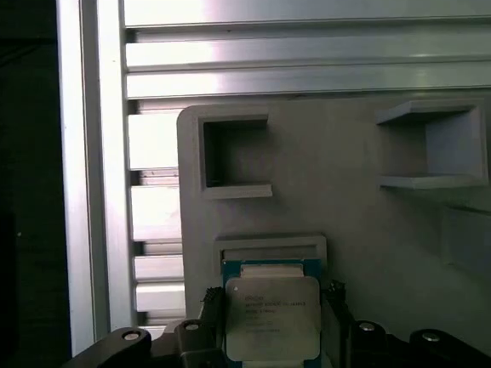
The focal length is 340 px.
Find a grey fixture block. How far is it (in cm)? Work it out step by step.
Location: (436, 134)
Edge pixels: (384, 146), (485, 141)
Size in the image = √((485 − 384)² + (146 − 141)²) = 101 px
Real size ≈ 4.8 cm
Distance = focal length × real size / size in the image = 340 × 4.8 / 101 = 16.2 cm
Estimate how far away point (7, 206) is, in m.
1.03
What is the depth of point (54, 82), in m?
1.02
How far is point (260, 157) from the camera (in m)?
0.18
